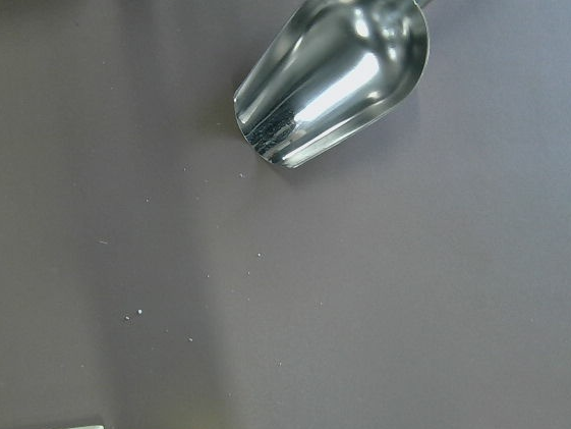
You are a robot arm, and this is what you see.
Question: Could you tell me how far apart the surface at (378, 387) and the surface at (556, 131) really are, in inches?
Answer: 9.5 in

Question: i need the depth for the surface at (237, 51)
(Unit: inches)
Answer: 14.2 in

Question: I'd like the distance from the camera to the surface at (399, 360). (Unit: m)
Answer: 0.371 m

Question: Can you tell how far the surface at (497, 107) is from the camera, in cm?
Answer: 36.6 cm

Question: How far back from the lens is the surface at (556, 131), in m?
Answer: 0.368 m

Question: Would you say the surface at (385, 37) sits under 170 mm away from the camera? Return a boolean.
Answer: false

